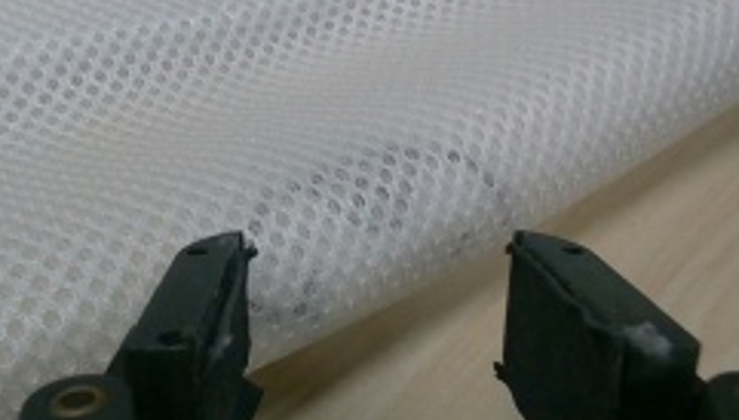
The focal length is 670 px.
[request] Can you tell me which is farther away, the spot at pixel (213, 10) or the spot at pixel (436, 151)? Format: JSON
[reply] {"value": "spot at pixel (213, 10)"}
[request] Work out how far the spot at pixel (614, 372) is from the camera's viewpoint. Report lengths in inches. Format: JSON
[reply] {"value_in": 2.8}
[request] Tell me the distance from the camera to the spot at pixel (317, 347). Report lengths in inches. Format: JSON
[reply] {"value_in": 5.5}
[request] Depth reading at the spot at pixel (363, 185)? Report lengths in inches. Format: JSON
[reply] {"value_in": 5.6}
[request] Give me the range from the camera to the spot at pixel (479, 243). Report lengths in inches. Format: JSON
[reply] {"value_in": 6.0}
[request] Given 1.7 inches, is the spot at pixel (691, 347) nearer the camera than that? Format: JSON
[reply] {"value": false}
